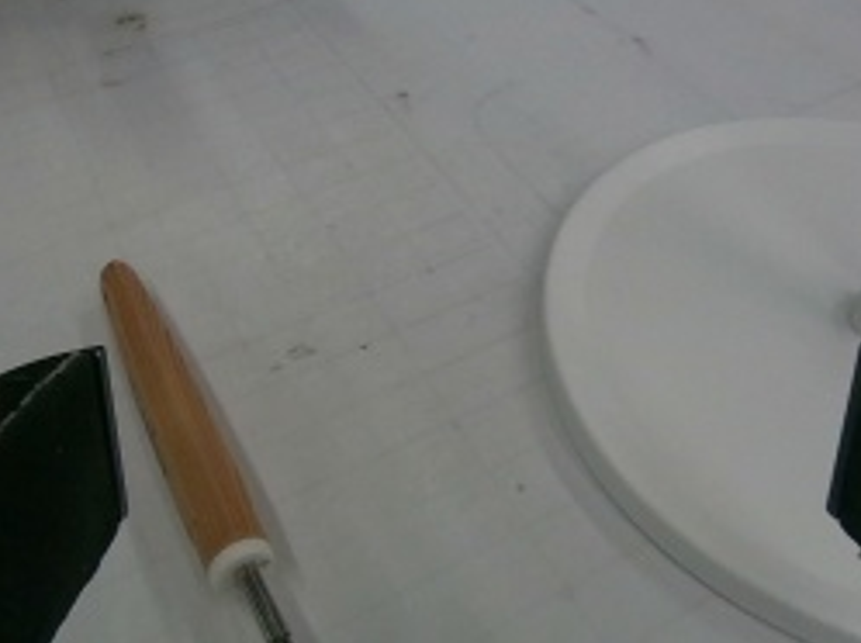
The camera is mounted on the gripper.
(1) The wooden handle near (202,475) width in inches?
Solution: 0.7 inches
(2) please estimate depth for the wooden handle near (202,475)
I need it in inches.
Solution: 7.7 inches
